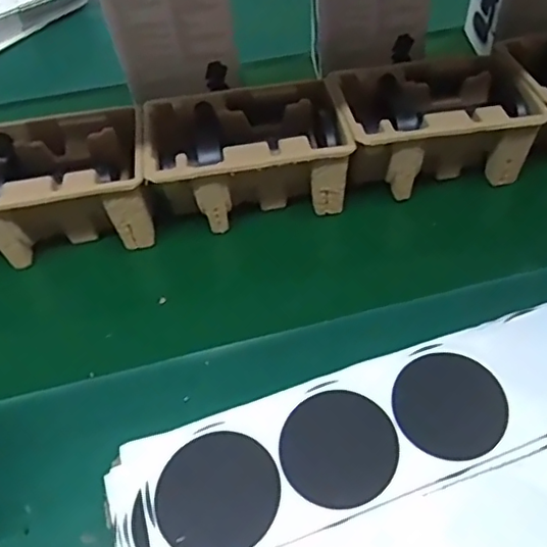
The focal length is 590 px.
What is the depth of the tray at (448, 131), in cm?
72.5
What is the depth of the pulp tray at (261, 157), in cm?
70.1
